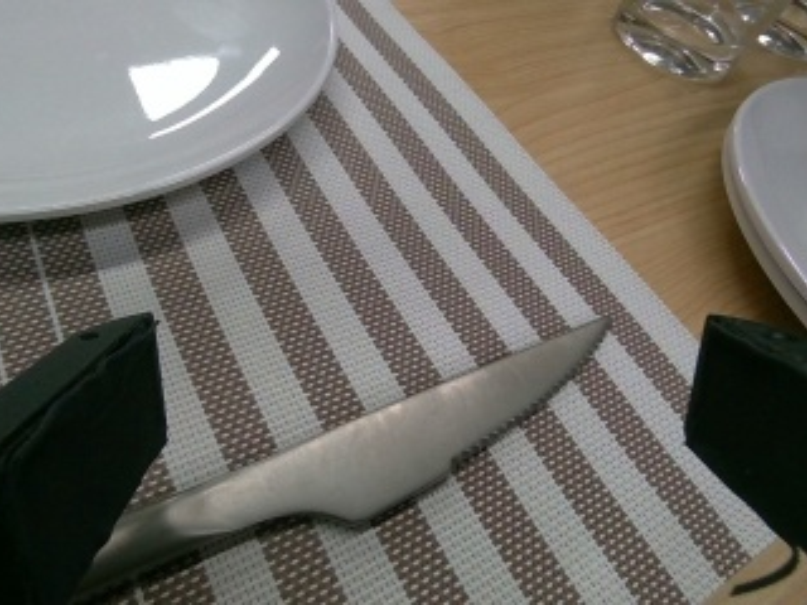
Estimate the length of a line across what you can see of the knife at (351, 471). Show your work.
True span ≈ 2.1 cm
Edges: (333, 428), (370, 517)
Apparent span = √((370 − 333)² + (517 − 428)²) = 96 px
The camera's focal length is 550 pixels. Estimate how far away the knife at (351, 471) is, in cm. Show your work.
Depth = focal length × true span / apparent span = 550 × 2.1 / 96 = 12.0 cm
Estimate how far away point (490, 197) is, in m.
0.185
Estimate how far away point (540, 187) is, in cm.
19.3
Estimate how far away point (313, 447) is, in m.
0.122
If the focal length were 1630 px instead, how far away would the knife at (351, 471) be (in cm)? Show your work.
Depth = focal length × true span / apparent span = 1630 × 2.1 / 96 = 35.7 cm
